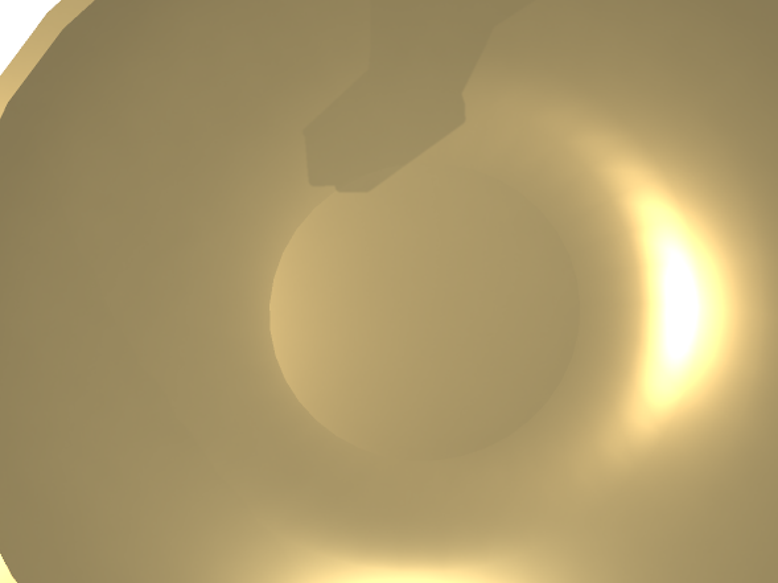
I can touch the bowl @ (424,272) with my fingertips by moving 0.9 centimetres to the right, 1.1 centimetres up and 7.6 centimetres forward.
Relative to the gripper, the spot at pixel (180,481) is on the left.
The remaining forward travel before the fingers are even with the spot at pixel (180,481) is 6.6 centimetres.
